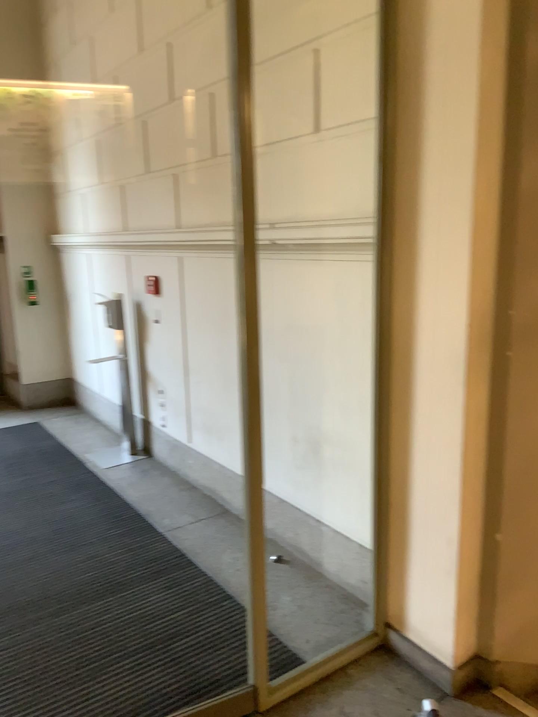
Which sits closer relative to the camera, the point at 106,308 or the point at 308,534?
the point at 308,534

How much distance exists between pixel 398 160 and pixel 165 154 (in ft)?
6.68

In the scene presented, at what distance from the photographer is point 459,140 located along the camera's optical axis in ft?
6.73

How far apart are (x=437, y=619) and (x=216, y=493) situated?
197 centimetres

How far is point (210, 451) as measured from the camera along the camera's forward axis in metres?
3.96

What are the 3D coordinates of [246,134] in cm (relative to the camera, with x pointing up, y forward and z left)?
(115, 317, 11)

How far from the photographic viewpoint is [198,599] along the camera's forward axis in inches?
116

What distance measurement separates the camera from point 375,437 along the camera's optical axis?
2.49 meters

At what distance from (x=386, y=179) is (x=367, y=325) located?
2.10 feet

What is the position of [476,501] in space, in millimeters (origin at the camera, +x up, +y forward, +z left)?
(-573, 2262, -792)

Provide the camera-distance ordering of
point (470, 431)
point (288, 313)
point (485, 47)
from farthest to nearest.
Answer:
point (288, 313), point (470, 431), point (485, 47)

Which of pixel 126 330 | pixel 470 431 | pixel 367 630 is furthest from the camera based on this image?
pixel 126 330

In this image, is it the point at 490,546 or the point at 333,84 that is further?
the point at 333,84

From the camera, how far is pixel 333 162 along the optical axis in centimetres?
269

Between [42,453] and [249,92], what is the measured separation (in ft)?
10.9

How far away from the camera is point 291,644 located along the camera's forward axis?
2.54 metres

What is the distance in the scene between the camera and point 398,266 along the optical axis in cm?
231

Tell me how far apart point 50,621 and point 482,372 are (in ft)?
7.39

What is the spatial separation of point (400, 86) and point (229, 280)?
5.68 ft

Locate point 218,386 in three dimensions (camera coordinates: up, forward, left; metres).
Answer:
(-0.23, 3.75, 0.31)

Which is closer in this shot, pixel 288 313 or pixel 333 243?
pixel 333 243

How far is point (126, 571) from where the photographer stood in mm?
3211

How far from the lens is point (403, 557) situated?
8.18 ft
